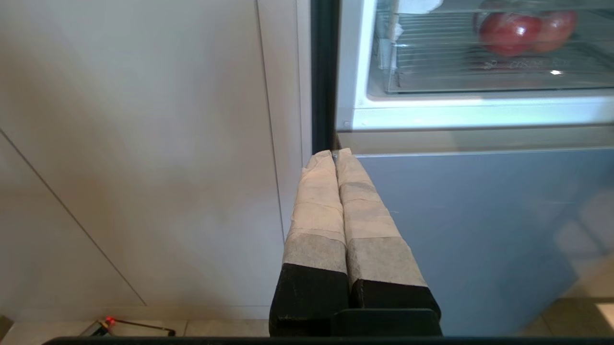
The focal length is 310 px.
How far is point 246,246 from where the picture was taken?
2.473ft

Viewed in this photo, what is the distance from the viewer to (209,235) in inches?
28.36

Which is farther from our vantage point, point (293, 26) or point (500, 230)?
point (500, 230)

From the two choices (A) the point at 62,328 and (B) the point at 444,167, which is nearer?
(B) the point at 444,167

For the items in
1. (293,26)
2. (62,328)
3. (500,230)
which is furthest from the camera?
(62,328)

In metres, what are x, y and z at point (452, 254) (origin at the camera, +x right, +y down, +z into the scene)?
(0.296, 0.165, 0.635)

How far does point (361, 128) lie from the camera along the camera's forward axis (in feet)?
1.66

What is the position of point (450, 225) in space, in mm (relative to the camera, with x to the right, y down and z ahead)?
(262, 95, 568)

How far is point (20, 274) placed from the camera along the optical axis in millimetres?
826

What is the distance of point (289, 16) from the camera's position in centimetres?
40.5

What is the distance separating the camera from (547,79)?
1.615 ft

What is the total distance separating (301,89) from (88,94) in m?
0.33

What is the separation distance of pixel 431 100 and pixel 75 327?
130.3 cm

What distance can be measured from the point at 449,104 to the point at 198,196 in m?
0.49

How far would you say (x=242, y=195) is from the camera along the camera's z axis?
24.80 inches

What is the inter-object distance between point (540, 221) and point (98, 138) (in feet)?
2.64

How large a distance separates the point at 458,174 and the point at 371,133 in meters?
0.15

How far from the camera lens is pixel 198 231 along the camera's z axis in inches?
27.88

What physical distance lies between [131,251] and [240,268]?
0.27m

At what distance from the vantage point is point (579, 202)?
1.748 feet

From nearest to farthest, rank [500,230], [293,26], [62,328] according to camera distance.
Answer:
1. [293,26]
2. [500,230]
3. [62,328]

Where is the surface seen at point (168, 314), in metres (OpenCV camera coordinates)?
(-0.464, 0.463, 1.017)

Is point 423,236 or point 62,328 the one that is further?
point 62,328
